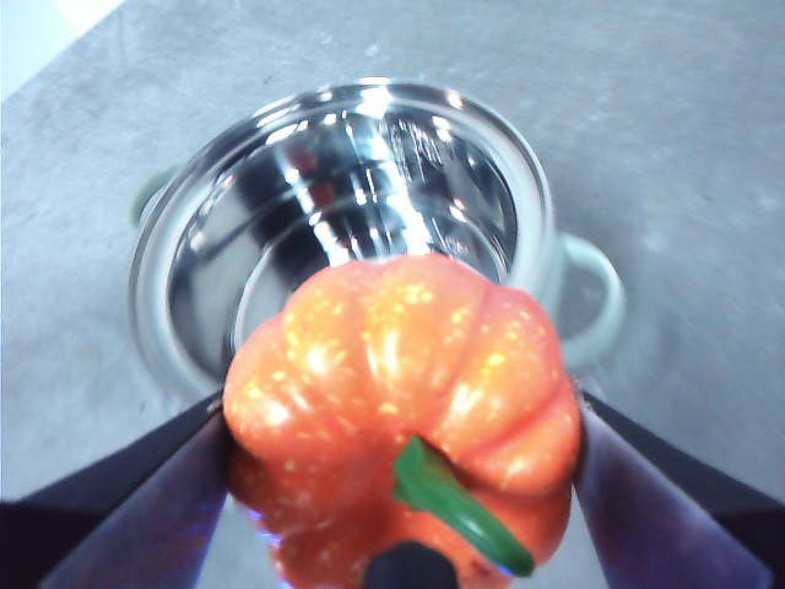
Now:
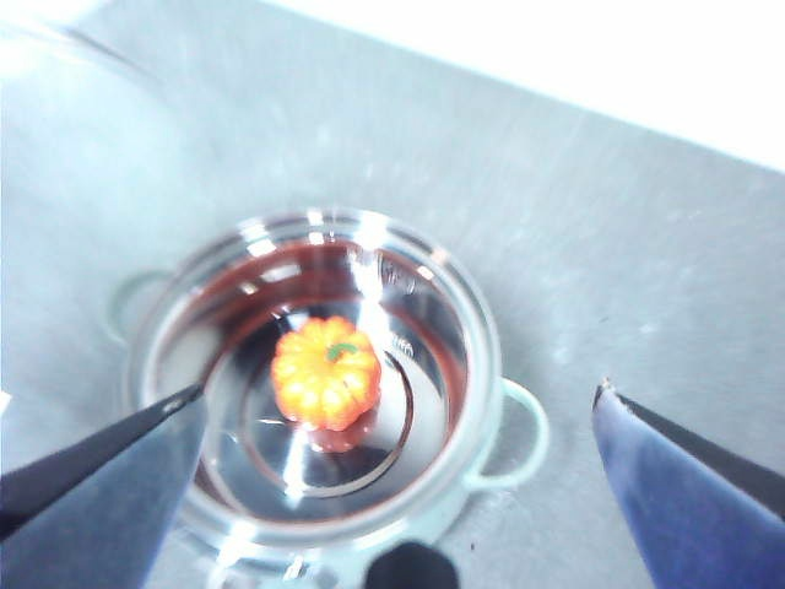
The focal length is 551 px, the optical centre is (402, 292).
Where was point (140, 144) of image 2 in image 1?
[190, 82]
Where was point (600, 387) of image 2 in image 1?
[708, 274]
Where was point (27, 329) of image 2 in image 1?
[86, 263]
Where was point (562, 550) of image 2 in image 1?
hidden
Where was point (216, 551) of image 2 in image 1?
hidden
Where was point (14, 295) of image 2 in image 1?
[74, 233]
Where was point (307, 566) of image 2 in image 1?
hidden
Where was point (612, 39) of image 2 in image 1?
out of view
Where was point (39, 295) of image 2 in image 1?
[97, 230]
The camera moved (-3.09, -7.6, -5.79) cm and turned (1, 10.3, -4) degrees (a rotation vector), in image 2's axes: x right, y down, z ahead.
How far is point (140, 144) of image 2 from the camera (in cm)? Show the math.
Match in image 1: (190, 82)
Lens distortion: small
Corrected for the turn = (190, 82) rotated by (-1, -10.3, 4) degrees = (85, 56)
Shift in y = 56 - 144 = -88 px
Pixels from centre = 56 - 292 = -236 px
Depth = (focal length * move down - pixels from centre * move ahead) / shift = (551 * (-7.6) - (-236) * (-5.79)) / (-88) = (-4187.6 - 1366.44) / (-88) = -5554.04 / (-88) = 63.1 cm
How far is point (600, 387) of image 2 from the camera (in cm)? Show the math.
Match in image 1: (708, 274)
Lens distortion: small
Corrected for the turn = (708, 274) rotated by (-1, -10.3, 4) degrees = (589, 301)
Shift in y = 301 - 387 = -86 px
Pixels from centre = 301 - 292 = 9 px
Depth = (focal length * move down - pixels from centre * move ahead) / shift = (551 * (-7.6) - 9 * (-5.79)) / (-86) = (-4187.6 - (-52.11)) / (-86) = -4135.49 / (-86) = 48.1 cm
